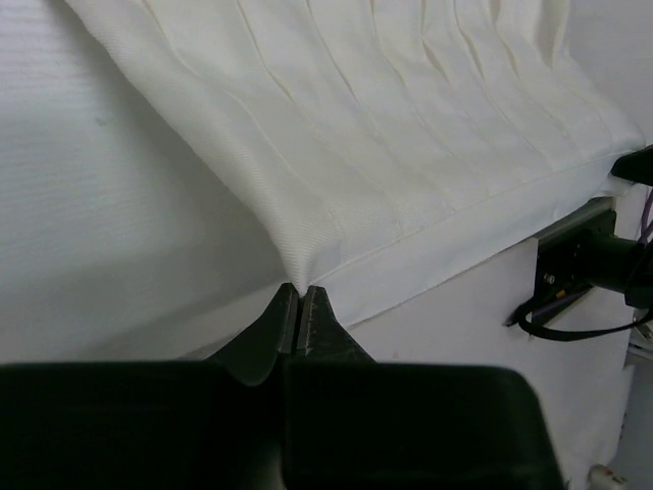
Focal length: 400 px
(1) Find the clothing. Give the pixel, then the depth in millimetres.
Solution: <388, 133>, 237 mm
